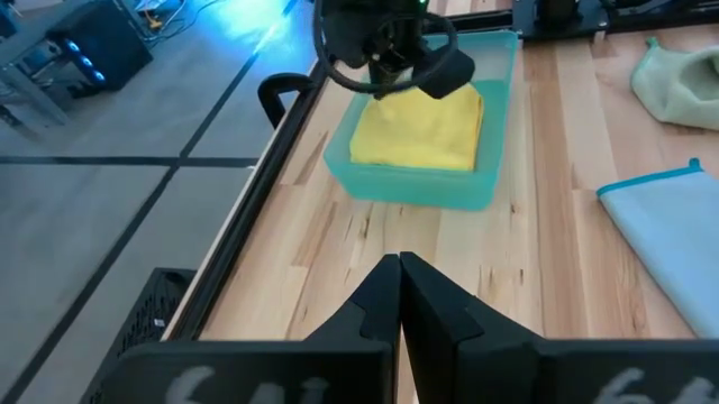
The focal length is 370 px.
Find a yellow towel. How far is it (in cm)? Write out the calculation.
Position in the image: (418, 129)
Edges: (360, 120), (477, 128)
Size in pixels = sqrt((477 - 360)^2 + (128 - 120)^2) = 117 px
Actual size ≈ 13.1 cm
Distance = focal length * actual size / size in pixels = 370 * 13.1 / 117 = 41.4 cm
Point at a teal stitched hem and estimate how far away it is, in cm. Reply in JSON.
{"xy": [694, 167], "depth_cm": 35.3}
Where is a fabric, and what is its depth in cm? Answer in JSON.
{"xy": [675, 76], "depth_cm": 38.4}
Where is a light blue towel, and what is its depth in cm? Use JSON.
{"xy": [663, 203], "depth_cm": 34.0}
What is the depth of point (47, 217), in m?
1.98
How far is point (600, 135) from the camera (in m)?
0.41
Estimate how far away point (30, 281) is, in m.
1.68
